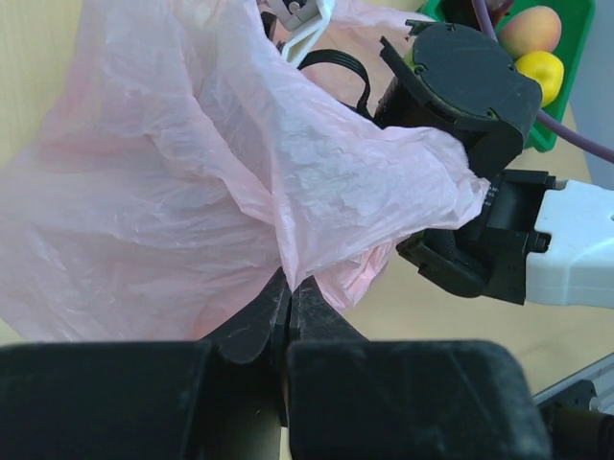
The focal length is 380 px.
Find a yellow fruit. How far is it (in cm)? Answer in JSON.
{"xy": [540, 66], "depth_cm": 49.5}
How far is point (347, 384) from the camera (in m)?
0.031
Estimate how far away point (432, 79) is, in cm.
16.2
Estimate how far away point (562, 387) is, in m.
0.491
